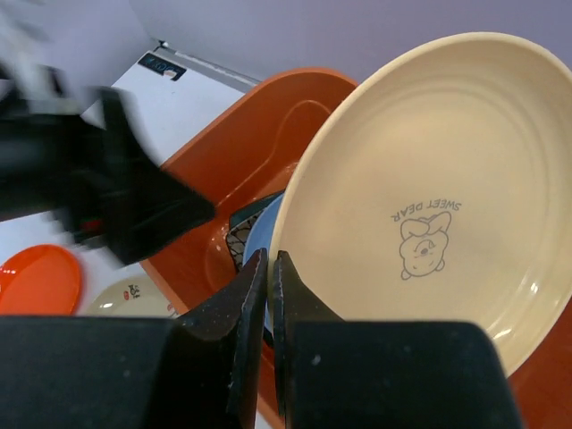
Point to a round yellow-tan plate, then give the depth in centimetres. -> [447, 197], 17.6 cm
